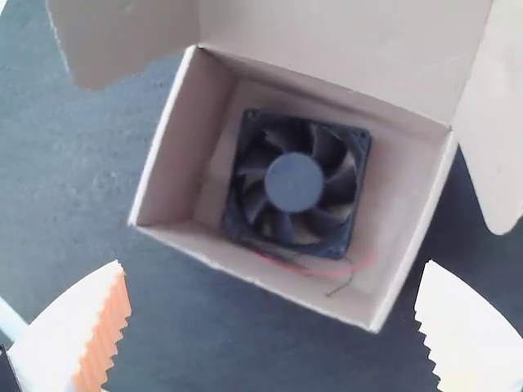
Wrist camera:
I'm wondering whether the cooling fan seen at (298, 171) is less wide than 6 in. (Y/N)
Y
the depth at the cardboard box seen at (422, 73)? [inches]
Around 8.4 in.
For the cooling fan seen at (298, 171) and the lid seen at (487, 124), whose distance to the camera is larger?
The cooling fan, I'd say.
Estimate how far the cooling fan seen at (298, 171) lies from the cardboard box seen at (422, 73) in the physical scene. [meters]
About 0.124 m apart.
